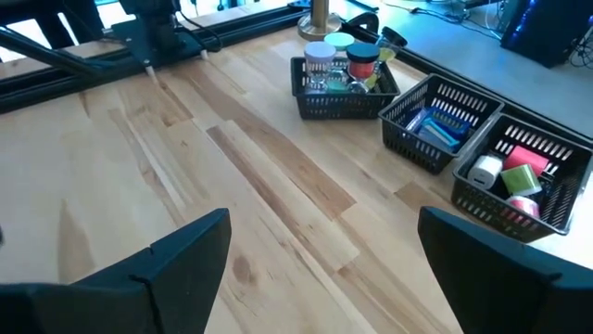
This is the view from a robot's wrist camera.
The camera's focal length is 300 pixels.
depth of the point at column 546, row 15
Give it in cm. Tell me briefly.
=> About 222.6 centimetres.
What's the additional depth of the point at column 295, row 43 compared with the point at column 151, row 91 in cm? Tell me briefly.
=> 13.5 centimetres more distance.
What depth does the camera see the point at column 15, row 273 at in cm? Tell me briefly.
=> The point at column 15, row 273 sits about 29.5 centimetres away.
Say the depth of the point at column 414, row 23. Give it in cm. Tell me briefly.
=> About 280.2 centimetres.
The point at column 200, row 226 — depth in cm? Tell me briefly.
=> 8.6 centimetres.
